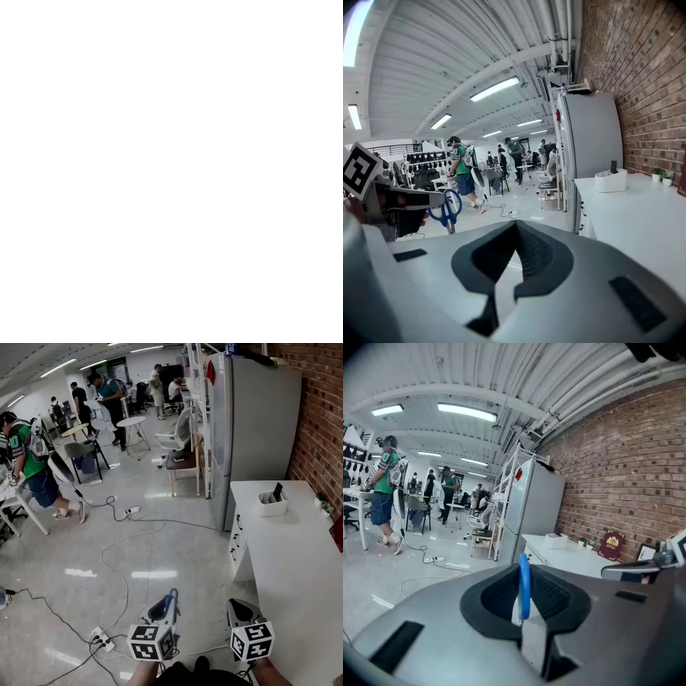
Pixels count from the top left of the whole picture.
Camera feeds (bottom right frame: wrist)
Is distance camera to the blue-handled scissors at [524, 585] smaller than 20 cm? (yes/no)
Yes
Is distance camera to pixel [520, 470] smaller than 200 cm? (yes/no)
Yes
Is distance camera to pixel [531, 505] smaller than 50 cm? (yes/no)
No
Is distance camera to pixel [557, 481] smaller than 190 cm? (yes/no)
Yes
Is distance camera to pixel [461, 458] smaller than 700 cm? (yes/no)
Yes
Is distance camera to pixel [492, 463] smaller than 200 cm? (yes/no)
No
